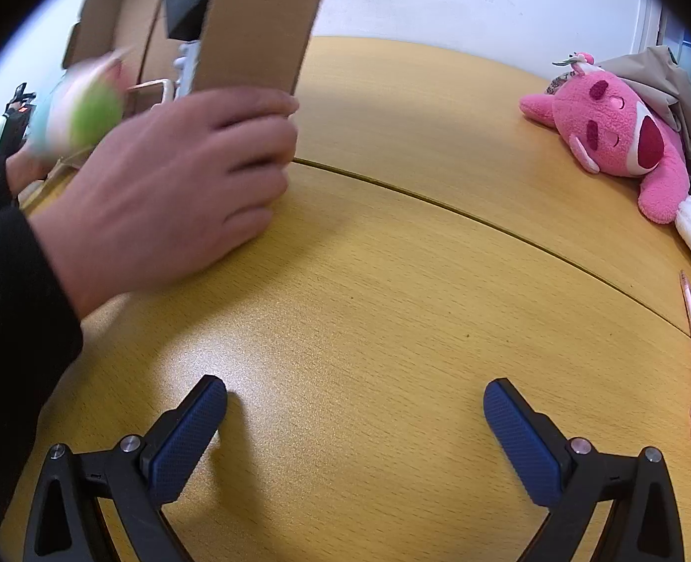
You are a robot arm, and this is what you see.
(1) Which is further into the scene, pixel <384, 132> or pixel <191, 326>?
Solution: pixel <384, 132>
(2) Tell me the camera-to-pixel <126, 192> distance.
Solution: 9.9 cm
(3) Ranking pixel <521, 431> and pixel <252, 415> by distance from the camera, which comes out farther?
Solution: pixel <252, 415>
